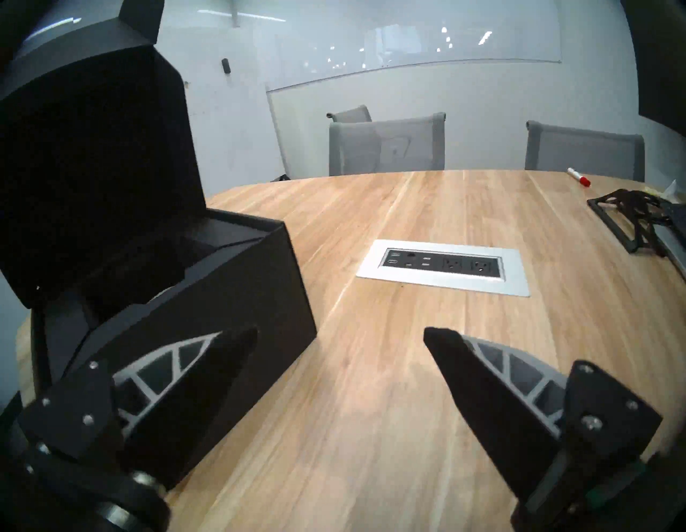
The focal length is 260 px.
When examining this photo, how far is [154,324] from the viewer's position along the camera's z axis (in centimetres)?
15.8

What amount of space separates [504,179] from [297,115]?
2.523 metres

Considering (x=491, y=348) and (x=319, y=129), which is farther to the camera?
(x=319, y=129)

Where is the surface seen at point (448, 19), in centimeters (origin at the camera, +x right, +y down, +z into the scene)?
(87.6, -191.3, 172.0)

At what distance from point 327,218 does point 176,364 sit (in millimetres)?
579

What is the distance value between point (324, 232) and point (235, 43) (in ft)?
8.254

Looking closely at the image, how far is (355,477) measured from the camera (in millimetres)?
184

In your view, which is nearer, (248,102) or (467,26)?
(467,26)

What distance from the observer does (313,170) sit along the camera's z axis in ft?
9.652

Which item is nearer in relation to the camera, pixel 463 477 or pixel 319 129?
pixel 463 477

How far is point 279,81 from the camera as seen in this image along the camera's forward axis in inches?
99.83

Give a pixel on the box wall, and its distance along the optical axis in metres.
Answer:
(208, 315), 0.191 metres

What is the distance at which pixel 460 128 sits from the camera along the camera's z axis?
214.9cm

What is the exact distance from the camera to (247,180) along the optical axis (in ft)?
7.998

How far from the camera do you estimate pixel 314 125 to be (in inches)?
104.80

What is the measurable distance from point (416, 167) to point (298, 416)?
90.9 centimetres

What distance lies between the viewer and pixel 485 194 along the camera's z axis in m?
0.620

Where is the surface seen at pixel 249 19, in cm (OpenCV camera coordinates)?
(-92.7, -246.4, 226.2)
